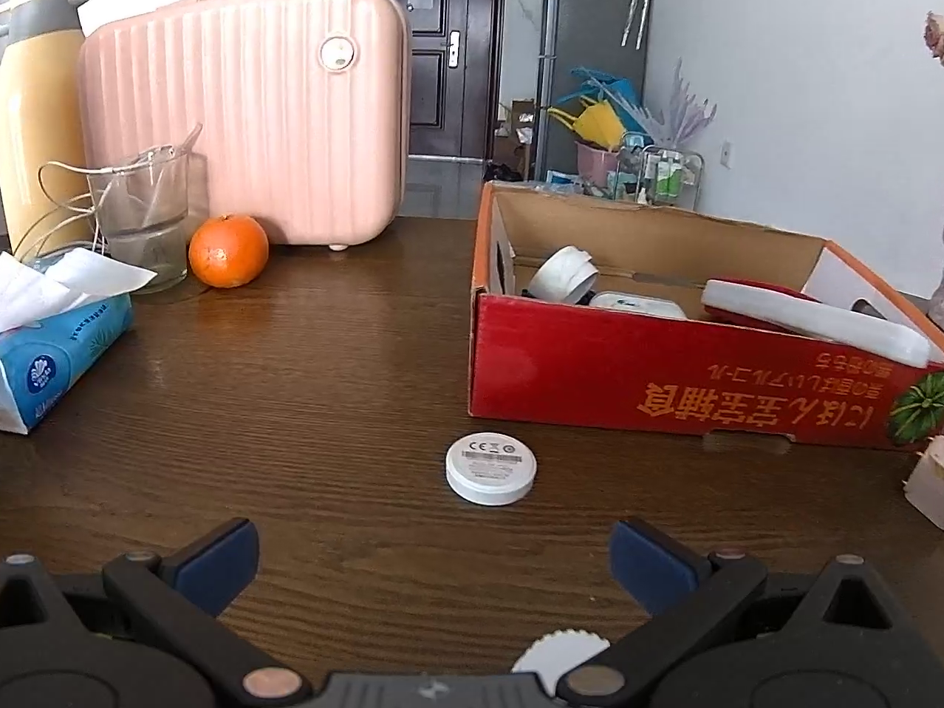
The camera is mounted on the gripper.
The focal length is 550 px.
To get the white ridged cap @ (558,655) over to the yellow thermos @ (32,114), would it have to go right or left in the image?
left
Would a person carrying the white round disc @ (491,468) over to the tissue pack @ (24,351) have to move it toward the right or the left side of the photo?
left
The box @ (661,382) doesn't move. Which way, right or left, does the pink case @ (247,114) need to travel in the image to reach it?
right
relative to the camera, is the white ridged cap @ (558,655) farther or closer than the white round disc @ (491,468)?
closer
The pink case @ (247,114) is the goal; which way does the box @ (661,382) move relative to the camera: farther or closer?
farther
